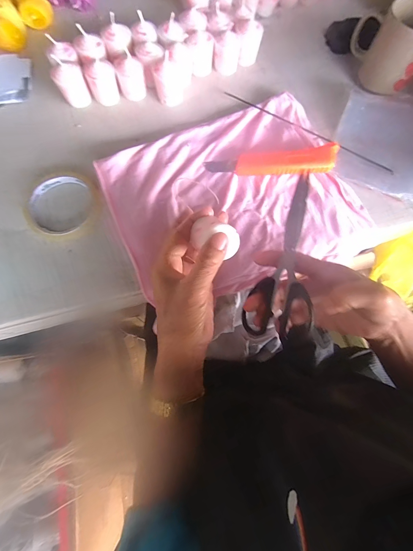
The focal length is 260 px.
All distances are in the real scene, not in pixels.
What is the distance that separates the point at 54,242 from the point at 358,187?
1.283 ft

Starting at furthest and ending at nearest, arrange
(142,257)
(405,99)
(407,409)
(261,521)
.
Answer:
(405,99)
(142,257)
(407,409)
(261,521)

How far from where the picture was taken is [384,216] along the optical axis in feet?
1.113

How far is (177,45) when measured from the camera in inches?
14.02

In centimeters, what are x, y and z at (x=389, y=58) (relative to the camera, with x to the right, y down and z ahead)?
(24.8, -29.4, 35.8)

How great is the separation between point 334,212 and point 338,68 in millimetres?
263

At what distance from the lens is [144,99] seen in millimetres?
385

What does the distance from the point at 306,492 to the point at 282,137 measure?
14.83 inches

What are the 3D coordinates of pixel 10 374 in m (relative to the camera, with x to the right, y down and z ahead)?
(-0.320, 0.160, 0.429)

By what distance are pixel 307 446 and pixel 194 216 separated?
0.214 meters

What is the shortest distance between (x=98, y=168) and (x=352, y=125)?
34.7cm

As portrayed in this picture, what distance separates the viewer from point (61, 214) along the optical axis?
1.065 feet

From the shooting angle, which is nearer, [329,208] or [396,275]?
[329,208]

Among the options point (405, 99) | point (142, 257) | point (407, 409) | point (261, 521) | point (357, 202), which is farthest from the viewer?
point (405, 99)

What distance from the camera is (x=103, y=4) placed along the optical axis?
437 mm

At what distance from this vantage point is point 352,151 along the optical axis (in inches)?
14.10

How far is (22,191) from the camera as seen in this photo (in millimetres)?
334

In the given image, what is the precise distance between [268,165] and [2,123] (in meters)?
0.366

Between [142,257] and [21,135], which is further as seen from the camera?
[21,135]

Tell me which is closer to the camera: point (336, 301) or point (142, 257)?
point (336, 301)

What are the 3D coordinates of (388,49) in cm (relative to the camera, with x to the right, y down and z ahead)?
(24.4, -30.3, 35.3)

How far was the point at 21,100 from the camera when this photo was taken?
36.7cm

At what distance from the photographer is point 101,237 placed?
31.6 centimetres
